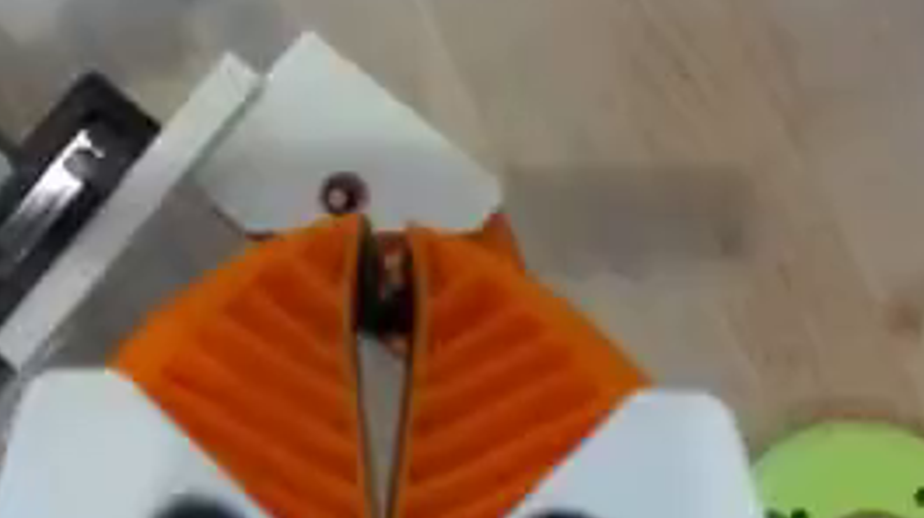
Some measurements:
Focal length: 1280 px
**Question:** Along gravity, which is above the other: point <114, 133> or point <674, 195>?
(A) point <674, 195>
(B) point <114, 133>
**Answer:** B

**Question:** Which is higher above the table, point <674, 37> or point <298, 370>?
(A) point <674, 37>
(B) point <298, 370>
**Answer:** B

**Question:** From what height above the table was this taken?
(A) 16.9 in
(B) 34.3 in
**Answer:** A

